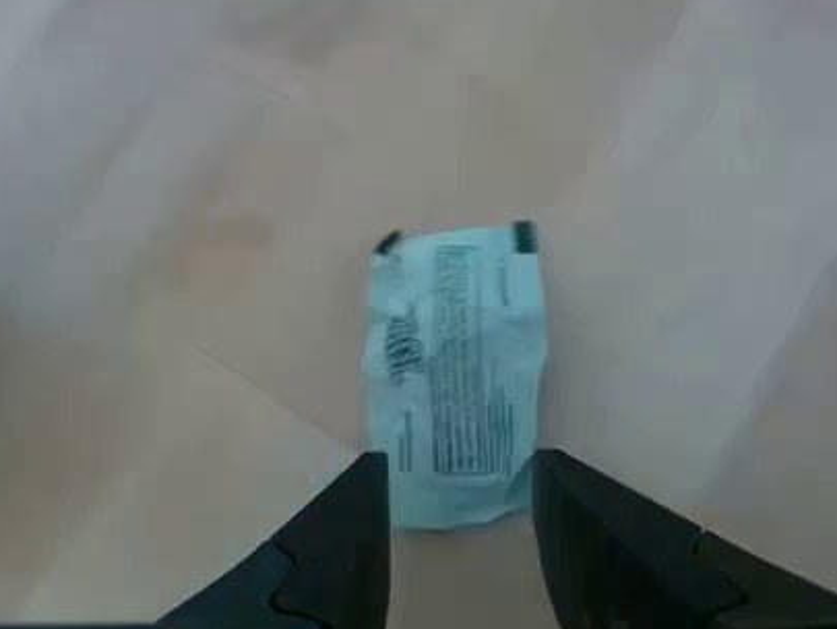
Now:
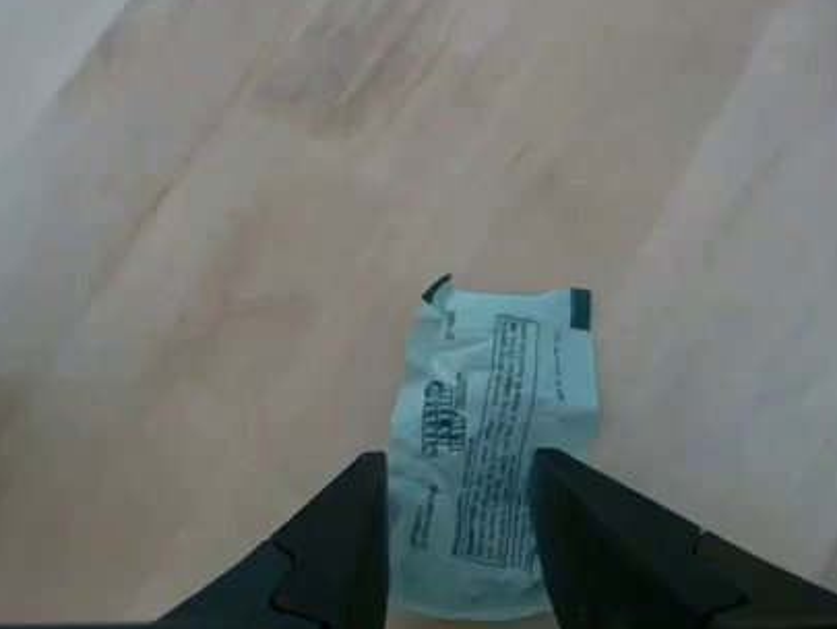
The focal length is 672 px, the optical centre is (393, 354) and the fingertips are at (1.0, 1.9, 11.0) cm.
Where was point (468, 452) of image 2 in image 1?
[430, 371]
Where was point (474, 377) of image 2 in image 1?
[424, 302]
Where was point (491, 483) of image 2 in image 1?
[458, 396]
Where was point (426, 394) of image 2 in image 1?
[388, 330]
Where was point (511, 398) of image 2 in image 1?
[457, 312]
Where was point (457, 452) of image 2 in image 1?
[421, 373]
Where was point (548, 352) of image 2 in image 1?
[486, 272]
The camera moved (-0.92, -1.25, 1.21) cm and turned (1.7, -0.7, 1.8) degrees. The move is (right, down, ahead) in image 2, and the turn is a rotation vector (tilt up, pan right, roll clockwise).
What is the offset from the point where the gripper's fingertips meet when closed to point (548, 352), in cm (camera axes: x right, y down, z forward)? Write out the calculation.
In image 1: (486, 272)
Lens distortion: small
Corrected for the turn = (486, 272) rotated by (-1.7, 0.7, -1.8) degrees = (492, 289)
Disparity in y = 289 - 352 = -63 px
Pixels from centre = 289 - 354 = -65 px
Depth = (focal length × move down - pixels from centre × move ahead) / disparity = (672 × (-1.25) - (-65) × 1.21) / (-63) = (-840 - (-78.65)) / (-63) = -761.35 / (-63) = 12.1 cm
Right of the camera = (x - centre x) × depth / focal length = (548 - 393) × 12.1 / 672 = 2.8 cm
Down from the camera = (y - centre y) × depth / focal length = (352 - 354) × 12.1 / 672 = 0.0 cm
Offset = (right, down, depth) - fingertips = (2.8, 0.0, 12.1) - (1.0, 1.9, 11.0) = (1.8, -1.9, 1.1) cm
Would closing now pinch that exact spot? no
